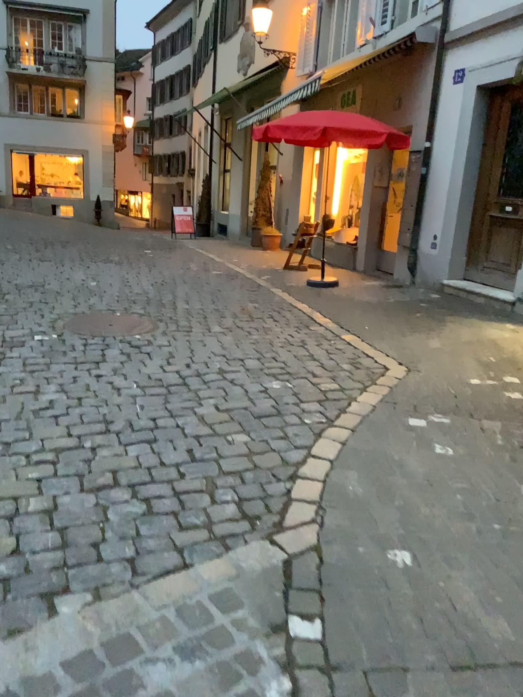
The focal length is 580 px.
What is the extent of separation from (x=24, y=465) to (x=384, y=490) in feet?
5.30

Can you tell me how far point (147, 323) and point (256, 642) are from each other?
3.53 meters

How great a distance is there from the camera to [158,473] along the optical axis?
2641 mm

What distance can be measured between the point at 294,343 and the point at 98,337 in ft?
5.14

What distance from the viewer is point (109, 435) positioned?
295cm

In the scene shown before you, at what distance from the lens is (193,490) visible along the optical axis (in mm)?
2535

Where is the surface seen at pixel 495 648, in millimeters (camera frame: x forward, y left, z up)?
(1711, -697, -910)

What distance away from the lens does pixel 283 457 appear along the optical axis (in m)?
2.88

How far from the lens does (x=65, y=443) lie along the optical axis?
2.82 metres

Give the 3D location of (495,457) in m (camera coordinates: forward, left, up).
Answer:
(2.95, -1.20, -0.60)

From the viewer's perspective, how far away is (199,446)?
2938 millimetres

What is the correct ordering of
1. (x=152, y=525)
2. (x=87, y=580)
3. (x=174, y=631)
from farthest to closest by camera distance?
1. (x=152, y=525)
2. (x=87, y=580)
3. (x=174, y=631)

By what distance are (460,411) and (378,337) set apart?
154 centimetres

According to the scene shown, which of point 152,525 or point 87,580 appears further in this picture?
point 152,525

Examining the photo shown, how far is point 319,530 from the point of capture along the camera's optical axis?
228cm

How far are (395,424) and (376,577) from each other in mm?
1384

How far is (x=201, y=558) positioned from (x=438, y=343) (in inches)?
131

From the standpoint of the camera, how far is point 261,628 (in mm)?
1763

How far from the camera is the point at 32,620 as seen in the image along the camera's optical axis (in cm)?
172

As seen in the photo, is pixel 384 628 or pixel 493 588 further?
pixel 493 588

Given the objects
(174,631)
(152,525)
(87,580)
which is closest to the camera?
(174,631)

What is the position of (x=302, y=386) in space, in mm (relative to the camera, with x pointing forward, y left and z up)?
(3840, -279, -305)

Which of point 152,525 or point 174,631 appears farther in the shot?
point 152,525
